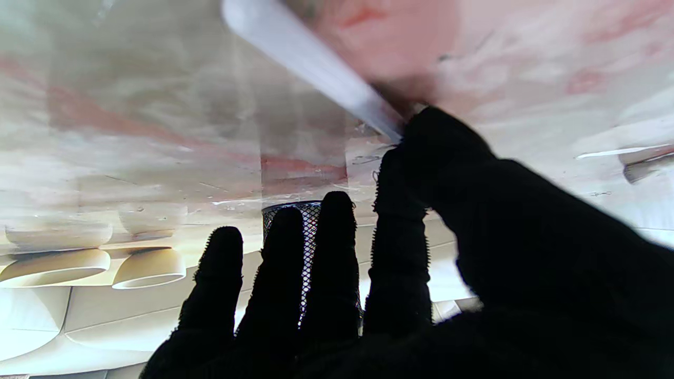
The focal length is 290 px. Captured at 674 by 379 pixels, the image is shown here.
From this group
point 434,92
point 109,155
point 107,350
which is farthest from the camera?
point 107,350

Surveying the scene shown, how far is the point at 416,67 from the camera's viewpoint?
0.07 metres

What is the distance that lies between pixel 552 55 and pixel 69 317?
682mm

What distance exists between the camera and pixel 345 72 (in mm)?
70

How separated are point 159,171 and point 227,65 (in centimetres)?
9.0

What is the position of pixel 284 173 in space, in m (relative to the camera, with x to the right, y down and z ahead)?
(-0.023, -0.008, 0.151)

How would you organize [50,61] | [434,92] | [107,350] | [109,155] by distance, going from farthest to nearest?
[107,350] > [109,155] > [434,92] > [50,61]

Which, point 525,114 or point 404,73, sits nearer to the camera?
point 404,73

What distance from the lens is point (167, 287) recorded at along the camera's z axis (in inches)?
19.06

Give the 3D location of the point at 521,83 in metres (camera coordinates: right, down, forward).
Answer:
(0.055, -0.030, 0.081)

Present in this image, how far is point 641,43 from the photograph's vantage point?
0.07m

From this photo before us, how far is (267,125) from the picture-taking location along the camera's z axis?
9.4cm

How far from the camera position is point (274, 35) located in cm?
5.6

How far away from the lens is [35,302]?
0.48 metres

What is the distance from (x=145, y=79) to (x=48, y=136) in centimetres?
5.1

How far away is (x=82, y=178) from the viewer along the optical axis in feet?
0.44

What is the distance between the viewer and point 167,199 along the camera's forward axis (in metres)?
0.19

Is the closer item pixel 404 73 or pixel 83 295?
pixel 404 73

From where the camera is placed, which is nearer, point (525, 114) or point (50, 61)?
point (50, 61)

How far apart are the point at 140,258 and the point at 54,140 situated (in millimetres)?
505

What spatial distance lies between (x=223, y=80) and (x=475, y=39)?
58 millimetres

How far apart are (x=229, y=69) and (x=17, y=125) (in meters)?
0.07

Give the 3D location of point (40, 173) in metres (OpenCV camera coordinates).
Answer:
(-0.123, -0.006, 0.122)
